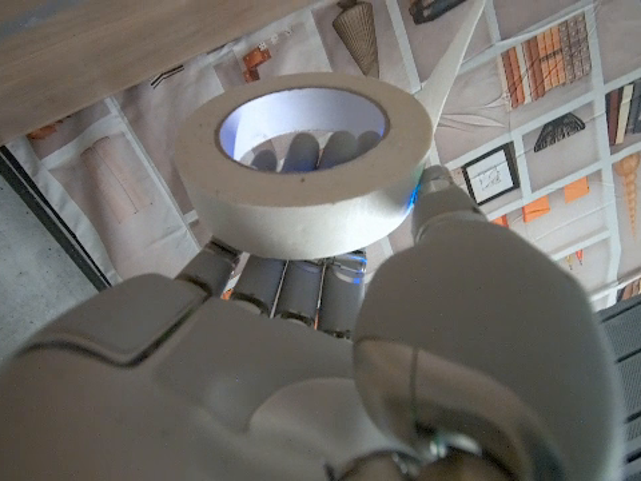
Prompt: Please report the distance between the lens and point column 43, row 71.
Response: 13.6 inches

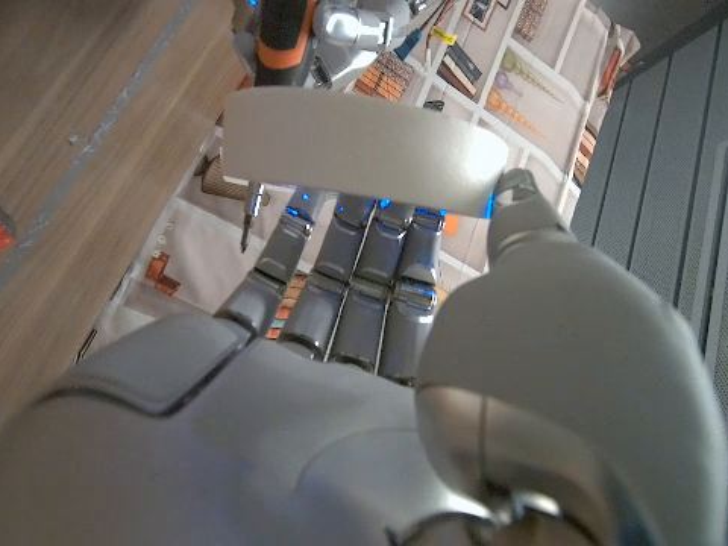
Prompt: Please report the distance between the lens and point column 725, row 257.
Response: 46.4 inches

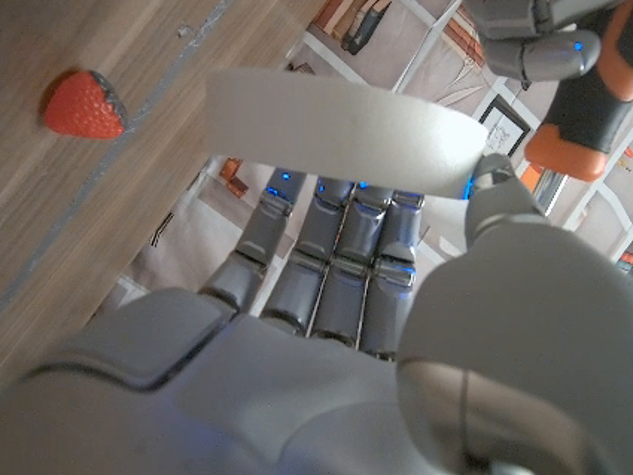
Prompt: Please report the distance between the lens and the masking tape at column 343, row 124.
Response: 3.8 inches

